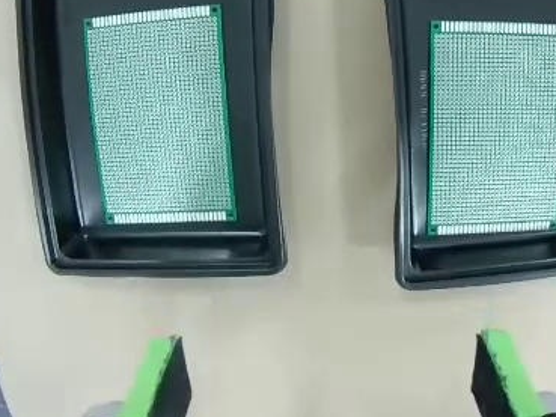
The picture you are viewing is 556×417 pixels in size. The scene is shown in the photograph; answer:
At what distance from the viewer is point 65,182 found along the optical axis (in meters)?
0.299

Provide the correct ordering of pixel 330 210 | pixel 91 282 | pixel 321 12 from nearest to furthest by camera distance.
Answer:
pixel 321 12
pixel 330 210
pixel 91 282

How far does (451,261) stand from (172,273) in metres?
0.152

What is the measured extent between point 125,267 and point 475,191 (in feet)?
0.660

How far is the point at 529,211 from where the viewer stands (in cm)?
29.1

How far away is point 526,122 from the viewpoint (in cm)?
27.5

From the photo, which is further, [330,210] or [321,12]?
[330,210]

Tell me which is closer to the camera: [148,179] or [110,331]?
[148,179]

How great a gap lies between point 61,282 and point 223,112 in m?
0.159

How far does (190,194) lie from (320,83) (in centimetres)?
9.5

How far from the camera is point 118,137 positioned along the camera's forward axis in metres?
0.298

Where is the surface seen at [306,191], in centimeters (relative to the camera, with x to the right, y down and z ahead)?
(1.6, -0.9, 30.1)

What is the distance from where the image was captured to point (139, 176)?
30.4 centimetres

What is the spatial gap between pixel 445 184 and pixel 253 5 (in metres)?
0.142

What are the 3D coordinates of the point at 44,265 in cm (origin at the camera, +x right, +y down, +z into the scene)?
(-15.4, 3.9, 33.3)

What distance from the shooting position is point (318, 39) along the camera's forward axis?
10.79 inches

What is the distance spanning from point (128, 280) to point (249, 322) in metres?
0.079

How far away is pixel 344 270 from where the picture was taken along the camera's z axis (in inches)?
12.35

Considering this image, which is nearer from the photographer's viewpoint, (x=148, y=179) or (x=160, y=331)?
(x=148, y=179)

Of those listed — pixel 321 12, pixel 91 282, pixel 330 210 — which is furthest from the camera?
pixel 91 282

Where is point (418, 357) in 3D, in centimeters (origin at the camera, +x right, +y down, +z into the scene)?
(8.7, 9.6, 32.8)

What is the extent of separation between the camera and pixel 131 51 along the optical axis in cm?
28.2

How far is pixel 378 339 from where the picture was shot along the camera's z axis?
12.84 inches
